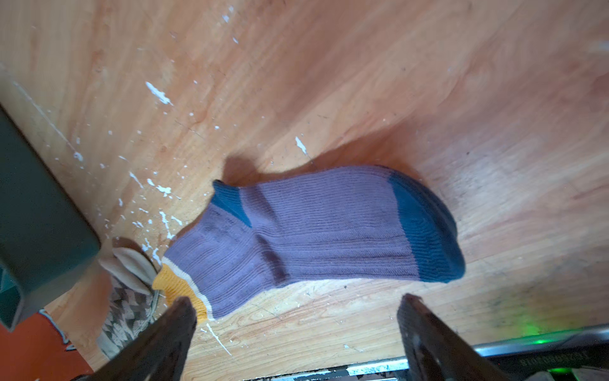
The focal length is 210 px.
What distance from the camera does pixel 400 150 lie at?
0.429 feet

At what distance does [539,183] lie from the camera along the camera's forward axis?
0.111m

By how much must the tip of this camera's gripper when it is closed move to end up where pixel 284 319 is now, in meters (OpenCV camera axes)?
(-0.012, 0.078, 0.122)

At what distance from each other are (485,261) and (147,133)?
28.9cm

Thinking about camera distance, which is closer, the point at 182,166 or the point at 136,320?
the point at 182,166

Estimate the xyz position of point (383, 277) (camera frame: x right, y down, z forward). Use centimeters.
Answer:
(6.0, 6.0, 14.9)

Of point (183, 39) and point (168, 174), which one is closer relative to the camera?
point (183, 39)

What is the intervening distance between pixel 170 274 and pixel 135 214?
3.21 inches

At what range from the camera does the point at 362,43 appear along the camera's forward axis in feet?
0.396

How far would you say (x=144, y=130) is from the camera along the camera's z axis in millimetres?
208

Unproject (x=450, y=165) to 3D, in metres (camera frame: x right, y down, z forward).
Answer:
(0.088, -0.010, 0.123)

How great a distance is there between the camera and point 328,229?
158 millimetres

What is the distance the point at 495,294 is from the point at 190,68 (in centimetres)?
26.0

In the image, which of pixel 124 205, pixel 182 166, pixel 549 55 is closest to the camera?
pixel 549 55

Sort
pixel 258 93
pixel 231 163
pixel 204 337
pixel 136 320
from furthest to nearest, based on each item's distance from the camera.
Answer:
1. pixel 136 320
2. pixel 204 337
3. pixel 231 163
4. pixel 258 93

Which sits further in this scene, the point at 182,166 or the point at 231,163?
the point at 182,166

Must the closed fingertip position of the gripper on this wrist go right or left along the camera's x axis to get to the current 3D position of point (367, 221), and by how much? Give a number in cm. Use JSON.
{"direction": "right", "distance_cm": 4.8}

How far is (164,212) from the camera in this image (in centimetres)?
23.7

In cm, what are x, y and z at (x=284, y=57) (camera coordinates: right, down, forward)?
(-0.9, -7.8, 13.9)

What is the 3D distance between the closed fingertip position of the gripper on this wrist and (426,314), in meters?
0.051

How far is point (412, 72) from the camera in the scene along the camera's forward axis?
116mm

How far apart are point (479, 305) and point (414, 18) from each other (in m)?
0.169

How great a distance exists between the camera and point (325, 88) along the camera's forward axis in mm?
136

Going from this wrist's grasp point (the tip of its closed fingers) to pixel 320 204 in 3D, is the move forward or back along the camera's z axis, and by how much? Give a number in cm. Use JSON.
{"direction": "forward", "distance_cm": 5.8}

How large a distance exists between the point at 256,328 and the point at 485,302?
0.211m

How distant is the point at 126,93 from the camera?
20.2 cm
